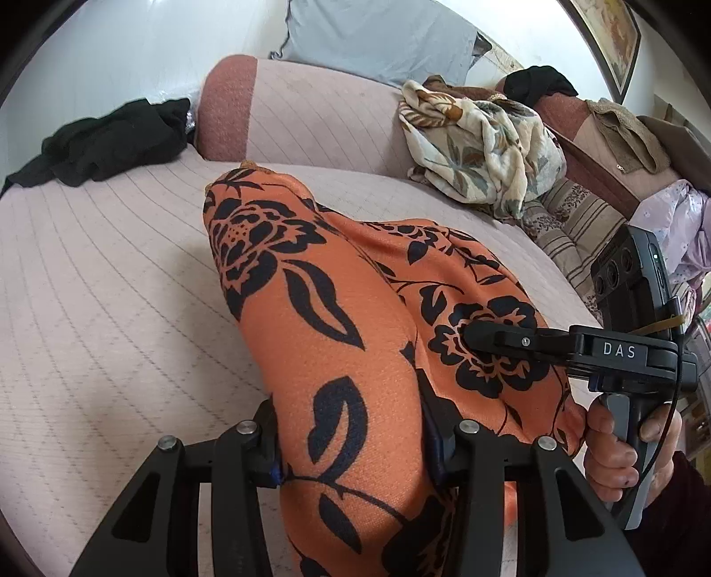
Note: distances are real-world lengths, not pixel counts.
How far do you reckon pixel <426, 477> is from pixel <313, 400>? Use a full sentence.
In the real scene, pixel <426, 477> and pixel <313, 400> are separated by 4.3 centimetres, point to point.
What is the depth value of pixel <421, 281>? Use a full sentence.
The distance between the lens and pixel <421, 281> is 18.6 centimetres.
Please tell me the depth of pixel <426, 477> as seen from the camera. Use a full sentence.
The z-distance from the camera to pixel <426, 477> is 6.9 centimetres.
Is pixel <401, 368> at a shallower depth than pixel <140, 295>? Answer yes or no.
yes
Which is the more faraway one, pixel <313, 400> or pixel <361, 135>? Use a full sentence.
Of the two, pixel <313, 400> and pixel <361, 135>, the farther is pixel <361, 135>.
